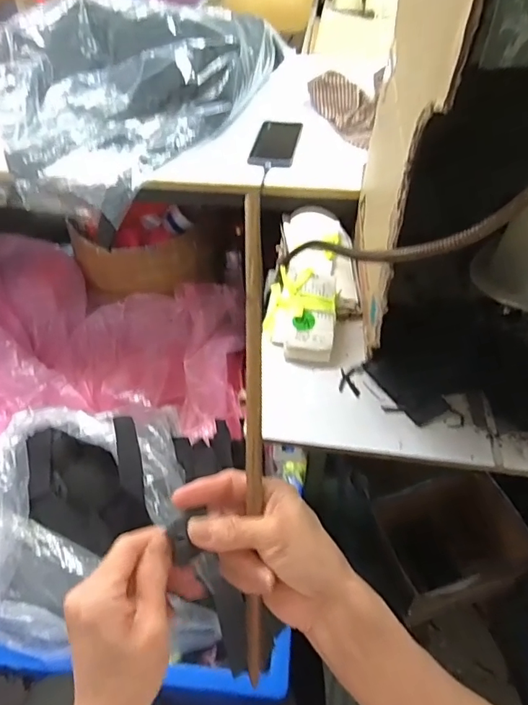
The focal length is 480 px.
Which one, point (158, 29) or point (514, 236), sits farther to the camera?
point (158, 29)

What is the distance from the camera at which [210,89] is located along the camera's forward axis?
2.650 ft

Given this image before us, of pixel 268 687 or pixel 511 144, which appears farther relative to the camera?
pixel 268 687

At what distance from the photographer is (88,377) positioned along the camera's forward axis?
0.977 m

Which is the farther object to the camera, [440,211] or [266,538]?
[440,211]

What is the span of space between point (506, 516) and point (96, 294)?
926 millimetres

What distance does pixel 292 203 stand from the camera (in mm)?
758

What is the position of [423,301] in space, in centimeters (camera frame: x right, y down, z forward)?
(23.0, -7.4, 69.5)

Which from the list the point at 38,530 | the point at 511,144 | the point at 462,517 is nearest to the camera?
the point at 511,144

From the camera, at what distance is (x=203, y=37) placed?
2.545ft

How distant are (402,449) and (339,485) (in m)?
0.260

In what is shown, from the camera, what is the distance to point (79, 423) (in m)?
0.795

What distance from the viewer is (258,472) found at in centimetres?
35.2

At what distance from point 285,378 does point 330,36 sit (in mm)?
1382

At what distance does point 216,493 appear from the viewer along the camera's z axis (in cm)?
35.2

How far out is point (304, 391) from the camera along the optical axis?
585 mm

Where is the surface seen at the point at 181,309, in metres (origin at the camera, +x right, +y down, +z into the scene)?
(-0.168, -0.089, 0.966)

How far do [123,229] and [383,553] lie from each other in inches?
32.16

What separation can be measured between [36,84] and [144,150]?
0.192 metres

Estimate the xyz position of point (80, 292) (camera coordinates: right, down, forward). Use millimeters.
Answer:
(-399, -131, 1020)

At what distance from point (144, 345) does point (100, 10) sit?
59.6cm

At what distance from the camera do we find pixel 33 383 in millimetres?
955

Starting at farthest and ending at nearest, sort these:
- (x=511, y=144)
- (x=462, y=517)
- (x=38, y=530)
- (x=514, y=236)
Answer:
(x=462, y=517) > (x=38, y=530) > (x=511, y=144) > (x=514, y=236)
